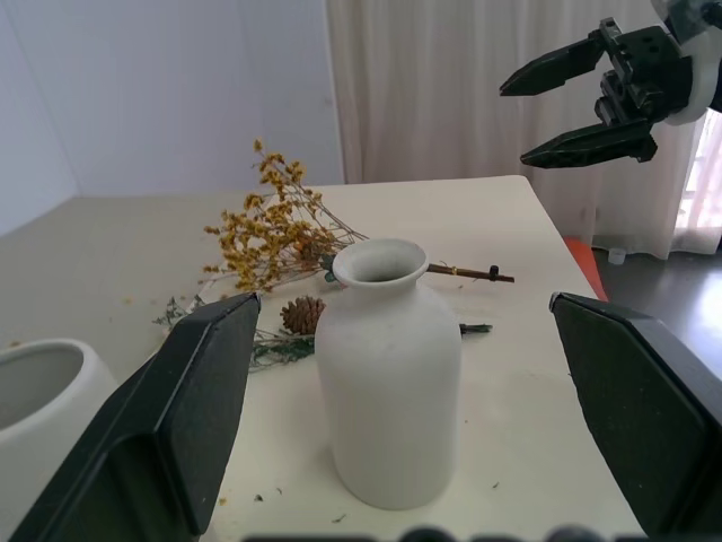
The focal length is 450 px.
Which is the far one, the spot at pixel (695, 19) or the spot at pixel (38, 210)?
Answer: The spot at pixel (38, 210) sits farther back.
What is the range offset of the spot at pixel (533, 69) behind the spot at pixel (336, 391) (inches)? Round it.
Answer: The gap is 4in.
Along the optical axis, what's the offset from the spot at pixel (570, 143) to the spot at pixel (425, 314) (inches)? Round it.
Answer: Roughly -4in.
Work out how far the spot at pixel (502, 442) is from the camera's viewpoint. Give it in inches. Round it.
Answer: Around 11in.
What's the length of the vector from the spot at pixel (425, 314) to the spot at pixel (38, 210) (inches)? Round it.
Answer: It comes to 32in.
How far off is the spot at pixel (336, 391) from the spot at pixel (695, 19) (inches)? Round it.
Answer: The distance is about 12in.
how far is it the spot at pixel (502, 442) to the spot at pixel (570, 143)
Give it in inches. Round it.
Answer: Roughly 8in in a straight line.
